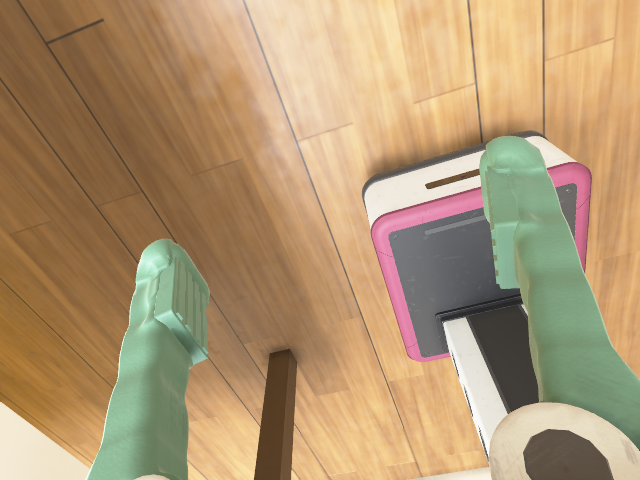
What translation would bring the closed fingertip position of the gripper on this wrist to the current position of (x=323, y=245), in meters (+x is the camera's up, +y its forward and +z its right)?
(-0.019, 0.880, 0.006)

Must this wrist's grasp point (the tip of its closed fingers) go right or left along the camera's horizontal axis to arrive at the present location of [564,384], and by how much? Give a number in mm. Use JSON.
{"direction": "right", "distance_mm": 34}

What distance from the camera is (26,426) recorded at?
0.334 meters

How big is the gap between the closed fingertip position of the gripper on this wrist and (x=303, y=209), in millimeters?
823

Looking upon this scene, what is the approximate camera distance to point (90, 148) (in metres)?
0.864

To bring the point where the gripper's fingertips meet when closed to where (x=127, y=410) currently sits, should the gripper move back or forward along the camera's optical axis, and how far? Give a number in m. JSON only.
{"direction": "back", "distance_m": 0.052}

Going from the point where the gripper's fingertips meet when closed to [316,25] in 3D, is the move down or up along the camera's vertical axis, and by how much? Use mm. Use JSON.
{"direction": "up", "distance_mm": 399}

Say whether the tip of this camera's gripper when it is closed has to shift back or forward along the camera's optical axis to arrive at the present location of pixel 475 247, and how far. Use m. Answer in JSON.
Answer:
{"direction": "forward", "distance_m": 0.589}

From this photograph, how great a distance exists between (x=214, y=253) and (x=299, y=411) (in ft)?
2.464

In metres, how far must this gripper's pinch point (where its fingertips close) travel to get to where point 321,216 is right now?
0.832

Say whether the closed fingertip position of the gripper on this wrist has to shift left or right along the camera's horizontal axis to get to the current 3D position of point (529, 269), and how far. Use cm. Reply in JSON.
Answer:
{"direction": "right", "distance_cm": 4.1}

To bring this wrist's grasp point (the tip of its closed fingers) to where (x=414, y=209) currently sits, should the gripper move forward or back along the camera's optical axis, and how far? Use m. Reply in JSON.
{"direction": "forward", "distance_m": 0.556}

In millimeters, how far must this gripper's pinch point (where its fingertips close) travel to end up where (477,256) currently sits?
671

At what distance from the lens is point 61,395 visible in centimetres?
137.2

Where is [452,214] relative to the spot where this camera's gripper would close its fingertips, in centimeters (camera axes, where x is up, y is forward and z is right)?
(4.0, 55.0, 23.0)

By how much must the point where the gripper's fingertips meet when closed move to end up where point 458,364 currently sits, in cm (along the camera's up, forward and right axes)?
(-23.7, 58.9, 25.5)

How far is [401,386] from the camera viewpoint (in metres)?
1.354

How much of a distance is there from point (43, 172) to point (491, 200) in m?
1.058

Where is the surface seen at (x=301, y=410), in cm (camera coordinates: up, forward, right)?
(-62.8, 143.1, -6.8)

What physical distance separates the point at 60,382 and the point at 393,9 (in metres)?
1.503
